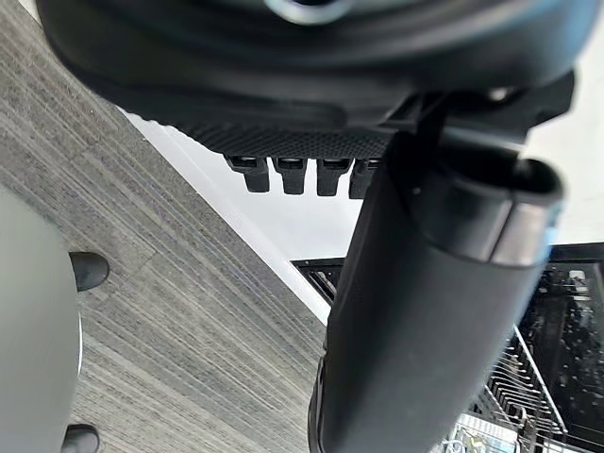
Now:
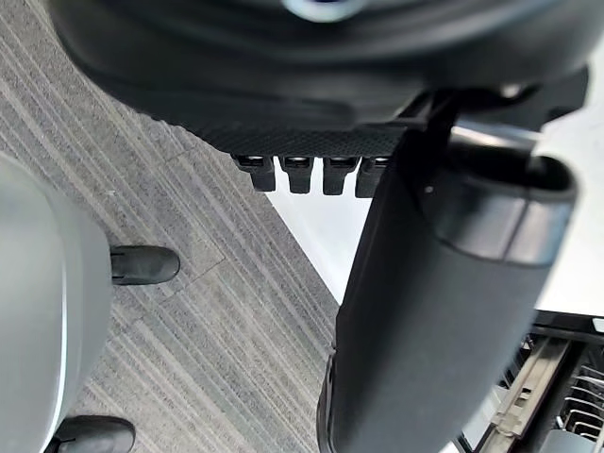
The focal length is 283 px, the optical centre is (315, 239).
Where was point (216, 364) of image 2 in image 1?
[168, 354]
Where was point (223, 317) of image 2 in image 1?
[166, 309]
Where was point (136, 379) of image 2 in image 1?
[87, 386]
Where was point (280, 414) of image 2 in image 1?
[240, 384]
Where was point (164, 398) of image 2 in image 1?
[121, 397]
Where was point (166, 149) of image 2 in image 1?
[67, 146]
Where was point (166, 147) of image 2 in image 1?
[66, 144]
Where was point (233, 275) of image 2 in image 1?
[169, 267]
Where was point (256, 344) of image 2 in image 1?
[205, 328]
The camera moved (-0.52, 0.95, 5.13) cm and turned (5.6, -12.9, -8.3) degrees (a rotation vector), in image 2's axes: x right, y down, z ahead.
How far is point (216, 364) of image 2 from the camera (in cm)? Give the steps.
In image 1: (168, 354)
Lens distortion: small
Corrected for the turn = (168, 354) rotated by (-5.6, 12.9, 8.3) degrees = (222, 358)
Shift in x = 222 − 216 = 6 px, too small to triangulate
Depth by eye ≈ 57.2 cm
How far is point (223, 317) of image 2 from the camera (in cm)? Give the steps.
In image 1: (166, 309)
Lens distortion: small
Corrected for the turn = (166, 309) rotated by (-5.6, 12.9, 8.3) degrees = (228, 315)
Shift in x = 228 − 223 = 5 px, too small to triangulate
Depth by eye ≈ 58.0 cm
